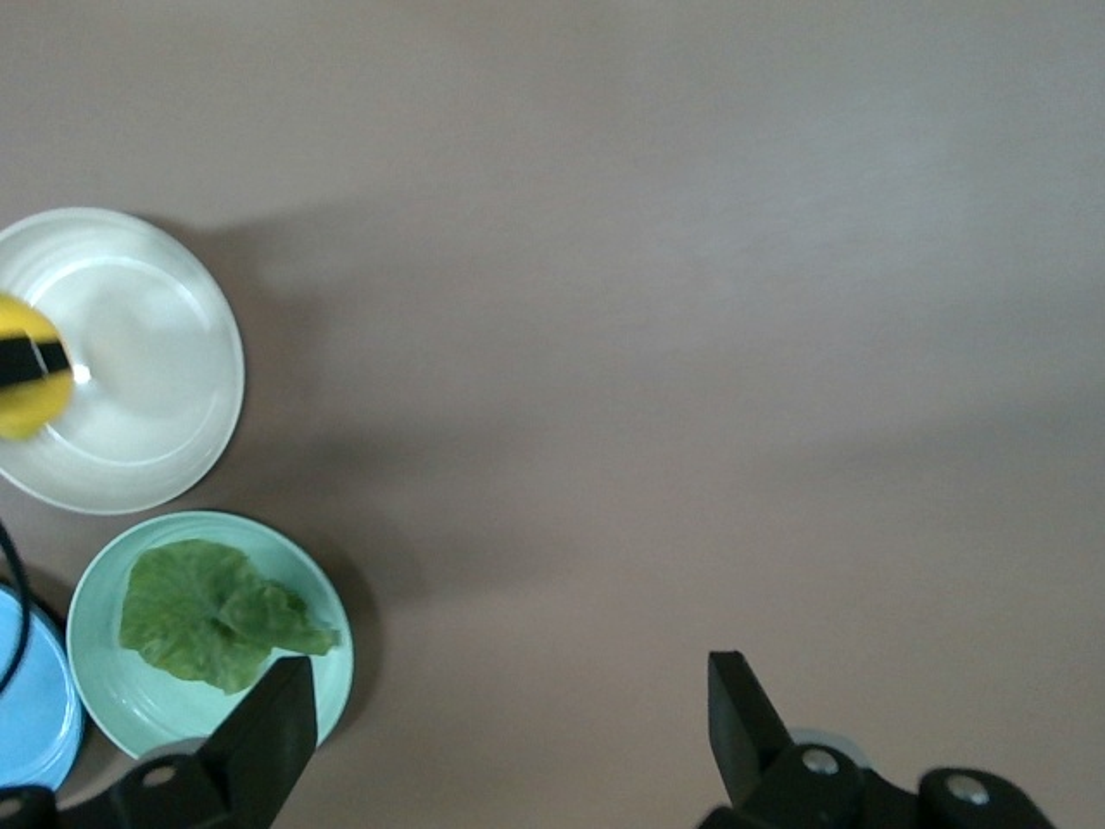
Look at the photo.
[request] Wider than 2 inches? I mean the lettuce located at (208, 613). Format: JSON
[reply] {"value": true}
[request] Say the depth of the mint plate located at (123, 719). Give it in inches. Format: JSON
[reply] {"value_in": 17.7}
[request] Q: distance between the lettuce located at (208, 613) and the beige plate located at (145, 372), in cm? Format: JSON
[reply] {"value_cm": 16.6}
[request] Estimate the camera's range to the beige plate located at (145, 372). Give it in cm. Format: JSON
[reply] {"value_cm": 44.1}
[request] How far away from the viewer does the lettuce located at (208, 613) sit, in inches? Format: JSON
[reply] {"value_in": 17.3}
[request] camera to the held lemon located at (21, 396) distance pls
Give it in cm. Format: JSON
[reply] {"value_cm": 37.8}
